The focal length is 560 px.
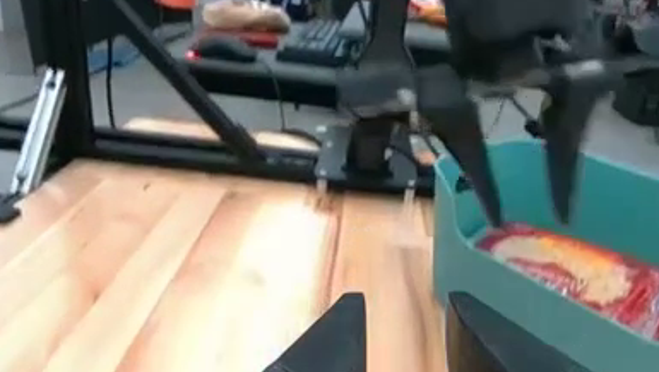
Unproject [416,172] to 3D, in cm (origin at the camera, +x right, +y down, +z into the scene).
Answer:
(11.3, -1.7, 70.9)

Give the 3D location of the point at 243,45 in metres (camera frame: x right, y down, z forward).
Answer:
(-0.152, -0.250, 1.016)

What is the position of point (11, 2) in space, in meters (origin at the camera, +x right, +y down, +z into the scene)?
(-2.511, -1.442, 4.560)

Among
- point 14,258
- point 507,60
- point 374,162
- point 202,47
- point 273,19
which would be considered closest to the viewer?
point 507,60

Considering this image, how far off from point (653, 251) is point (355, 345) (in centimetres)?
47.1

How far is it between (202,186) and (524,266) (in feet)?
1.294

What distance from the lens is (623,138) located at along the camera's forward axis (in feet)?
12.823

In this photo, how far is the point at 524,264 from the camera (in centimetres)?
42.9

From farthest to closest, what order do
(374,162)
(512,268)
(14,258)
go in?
(374,162), (14,258), (512,268)

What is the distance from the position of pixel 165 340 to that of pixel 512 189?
0.346 m

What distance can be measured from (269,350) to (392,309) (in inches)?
4.65

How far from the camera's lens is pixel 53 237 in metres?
0.529

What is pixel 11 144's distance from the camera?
27.56 inches

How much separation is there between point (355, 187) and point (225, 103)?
0.409m

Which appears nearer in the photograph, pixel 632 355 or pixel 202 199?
pixel 632 355

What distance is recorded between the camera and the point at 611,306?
0.379 metres

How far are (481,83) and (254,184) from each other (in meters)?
0.431

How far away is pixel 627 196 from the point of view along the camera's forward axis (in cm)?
47.4

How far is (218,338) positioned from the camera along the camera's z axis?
413mm

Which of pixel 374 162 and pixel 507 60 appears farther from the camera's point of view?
pixel 374 162

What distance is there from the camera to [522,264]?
1.408 feet

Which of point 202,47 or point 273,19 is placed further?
point 273,19

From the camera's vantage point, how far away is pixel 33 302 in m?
0.434
